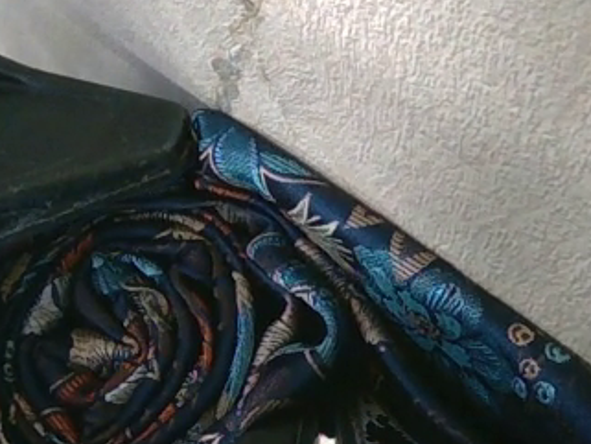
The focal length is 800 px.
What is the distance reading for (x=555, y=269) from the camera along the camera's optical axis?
8.9 cm

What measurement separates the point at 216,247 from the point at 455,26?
0.064 meters

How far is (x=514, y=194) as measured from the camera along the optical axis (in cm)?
8.7

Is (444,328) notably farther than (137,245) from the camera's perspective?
No

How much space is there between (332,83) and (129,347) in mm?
60

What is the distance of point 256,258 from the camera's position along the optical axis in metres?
0.125

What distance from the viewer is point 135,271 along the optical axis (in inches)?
5.28

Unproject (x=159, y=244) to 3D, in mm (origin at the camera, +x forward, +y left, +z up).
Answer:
(133, 22, -3)

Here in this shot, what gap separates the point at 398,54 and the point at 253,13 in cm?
2.6

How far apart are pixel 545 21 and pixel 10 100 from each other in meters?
0.092

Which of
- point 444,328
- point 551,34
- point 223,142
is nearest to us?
point 551,34

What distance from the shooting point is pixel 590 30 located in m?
0.065

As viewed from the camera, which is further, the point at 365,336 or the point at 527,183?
the point at 365,336

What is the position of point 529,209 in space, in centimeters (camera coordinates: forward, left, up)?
(8.6, -2.6, 0.1)

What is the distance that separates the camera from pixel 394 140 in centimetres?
9.8

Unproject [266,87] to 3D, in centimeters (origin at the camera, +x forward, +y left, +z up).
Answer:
(11.5, 0.4, 1.9)

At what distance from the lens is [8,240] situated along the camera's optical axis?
0.394ft

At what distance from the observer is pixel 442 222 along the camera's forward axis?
101mm

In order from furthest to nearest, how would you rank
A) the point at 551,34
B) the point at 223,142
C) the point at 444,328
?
1. the point at 223,142
2. the point at 444,328
3. the point at 551,34

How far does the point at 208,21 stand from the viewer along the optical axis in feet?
0.376

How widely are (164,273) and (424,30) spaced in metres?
0.068

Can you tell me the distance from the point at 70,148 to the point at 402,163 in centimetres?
5.3
